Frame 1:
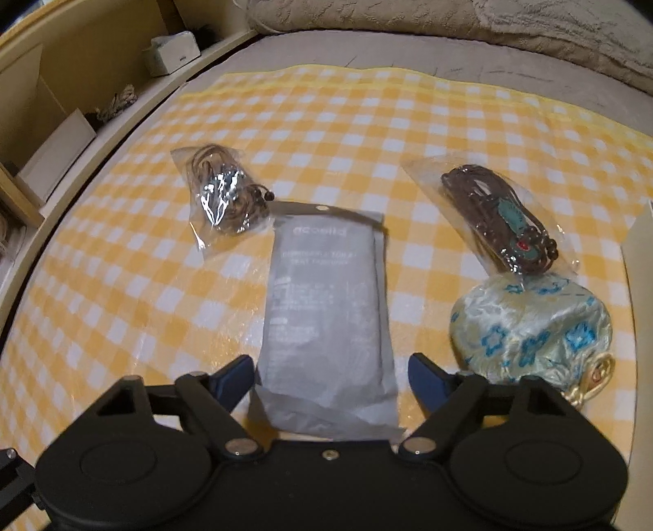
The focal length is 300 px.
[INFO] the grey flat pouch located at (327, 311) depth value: 6.4 inches
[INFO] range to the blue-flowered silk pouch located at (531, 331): 4.5 inches
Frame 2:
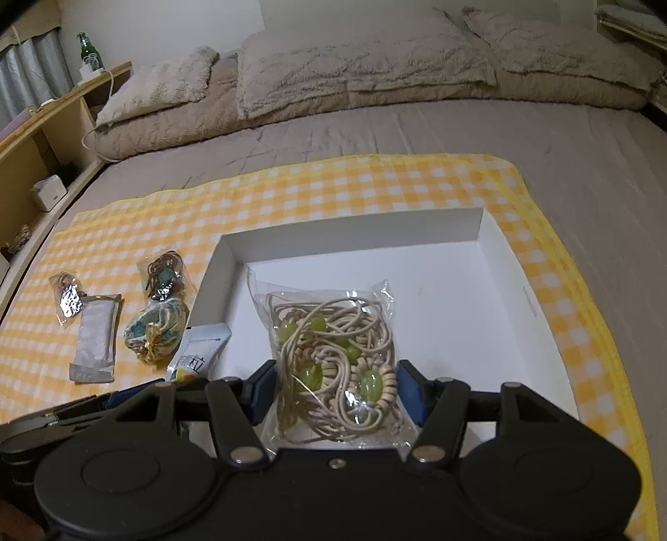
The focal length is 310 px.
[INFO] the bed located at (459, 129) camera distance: 21.9 inches
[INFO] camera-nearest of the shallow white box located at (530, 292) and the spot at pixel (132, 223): the shallow white box located at (530, 292)
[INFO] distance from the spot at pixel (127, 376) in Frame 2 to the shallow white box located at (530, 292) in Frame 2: 17.4 inches
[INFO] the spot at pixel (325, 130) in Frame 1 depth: 11.0 inches
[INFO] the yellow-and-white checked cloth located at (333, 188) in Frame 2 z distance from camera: 18.1 inches
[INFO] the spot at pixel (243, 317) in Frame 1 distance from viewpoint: 7.2 inches
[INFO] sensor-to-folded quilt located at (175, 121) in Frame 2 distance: 27.1 inches
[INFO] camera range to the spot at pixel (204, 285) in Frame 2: 12.0 inches
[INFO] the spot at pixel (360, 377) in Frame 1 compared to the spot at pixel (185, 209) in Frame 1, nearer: the spot at pixel (360, 377) in Frame 1
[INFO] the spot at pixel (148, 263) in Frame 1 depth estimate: 8.5 inches
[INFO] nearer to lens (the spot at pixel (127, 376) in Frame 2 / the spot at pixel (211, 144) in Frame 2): the spot at pixel (127, 376) in Frame 2
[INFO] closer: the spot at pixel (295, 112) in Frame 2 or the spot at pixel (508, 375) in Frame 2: the spot at pixel (508, 375) in Frame 2
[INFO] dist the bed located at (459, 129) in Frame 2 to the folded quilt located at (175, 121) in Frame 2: 29.0 inches
